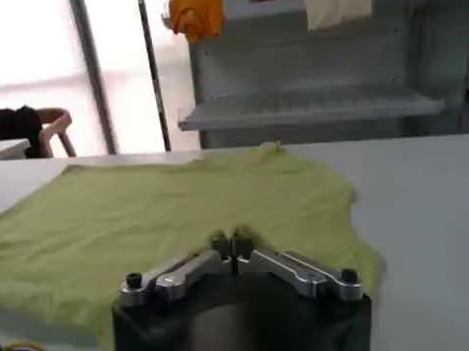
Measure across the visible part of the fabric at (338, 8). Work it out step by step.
Physical size ≈ 19.1 cm
Opposite edges: (306, 8), (371, 8)
Size in the image = 371 - 306 = 65 px
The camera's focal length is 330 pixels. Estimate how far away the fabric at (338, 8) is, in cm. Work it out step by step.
Depth = focal length · physical size / size in the image = 330 · 19.1 / 65 = 97.0 cm
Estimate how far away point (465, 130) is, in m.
0.950
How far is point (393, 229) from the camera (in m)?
0.342
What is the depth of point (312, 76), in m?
1.408
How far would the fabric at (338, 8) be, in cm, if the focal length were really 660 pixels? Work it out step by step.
Depth = focal length · physical size / size in the image = 660 · 19.1 / 65 = 193.9 cm
